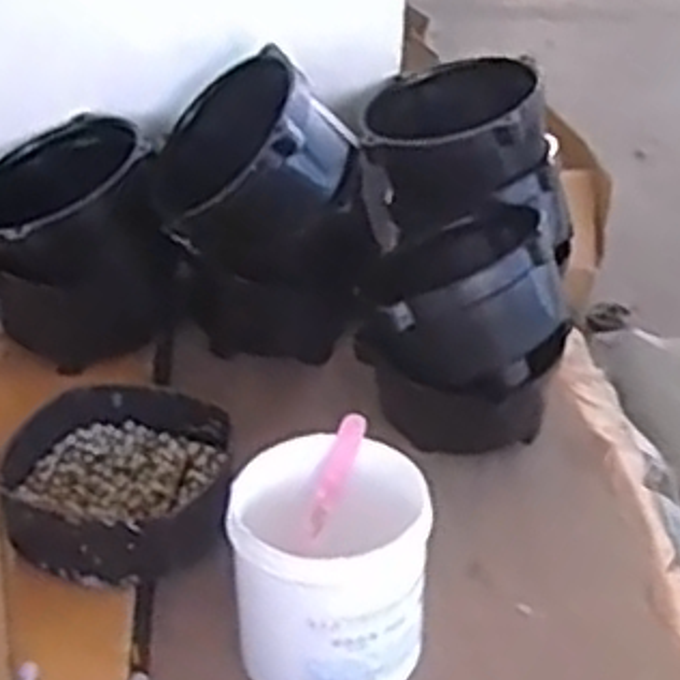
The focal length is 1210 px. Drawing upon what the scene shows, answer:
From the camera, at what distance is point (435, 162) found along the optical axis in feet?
2.88

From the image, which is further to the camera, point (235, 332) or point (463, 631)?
point (235, 332)

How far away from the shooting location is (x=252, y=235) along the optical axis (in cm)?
78.6

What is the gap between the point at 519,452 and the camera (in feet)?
2.58

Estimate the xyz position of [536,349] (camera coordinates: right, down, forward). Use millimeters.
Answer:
(120, 6, 729)

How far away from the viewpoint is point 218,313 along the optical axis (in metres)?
0.85

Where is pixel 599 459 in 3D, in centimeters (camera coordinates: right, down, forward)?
(16.9, 7.8, 77.8)

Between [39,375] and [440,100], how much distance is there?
1.129ft

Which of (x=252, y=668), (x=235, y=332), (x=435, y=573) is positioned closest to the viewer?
(x=252, y=668)

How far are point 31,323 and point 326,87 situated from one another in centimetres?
26.6

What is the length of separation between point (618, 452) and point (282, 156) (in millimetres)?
291

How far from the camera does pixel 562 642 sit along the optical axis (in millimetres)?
651

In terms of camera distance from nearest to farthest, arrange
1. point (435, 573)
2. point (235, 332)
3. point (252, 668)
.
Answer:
point (252, 668) → point (435, 573) → point (235, 332)

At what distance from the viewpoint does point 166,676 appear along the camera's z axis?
25.43 inches

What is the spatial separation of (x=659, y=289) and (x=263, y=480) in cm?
218.5

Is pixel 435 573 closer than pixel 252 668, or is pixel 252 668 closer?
pixel 252 668

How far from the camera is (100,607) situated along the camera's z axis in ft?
2.19

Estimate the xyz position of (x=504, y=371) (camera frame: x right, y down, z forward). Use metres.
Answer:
(0.099, 0.019, 0.725)

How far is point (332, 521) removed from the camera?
25.29 inches

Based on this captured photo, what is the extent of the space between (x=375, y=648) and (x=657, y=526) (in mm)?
220

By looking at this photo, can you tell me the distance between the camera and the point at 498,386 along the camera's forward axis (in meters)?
0.73

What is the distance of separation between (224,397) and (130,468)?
0.10m
